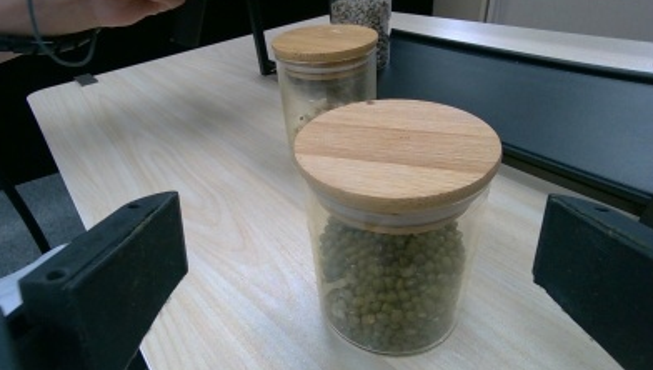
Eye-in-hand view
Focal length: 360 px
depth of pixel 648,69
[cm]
Pixel 648,69 sits about 40.7 centimetres away.
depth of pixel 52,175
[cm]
Pixel 52,175 sits about 159.5 centimetres away.
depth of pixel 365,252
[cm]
Pixel 365,252 sits about 13.1 centimetres away.
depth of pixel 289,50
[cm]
Pixel 289,50 sits about 23.3 centimetres away.
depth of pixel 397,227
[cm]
Pixel 397,227 sits about 12.0 centimetres away.
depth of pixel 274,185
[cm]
Pixel 274,185 sits about 27.9 centimetres away.
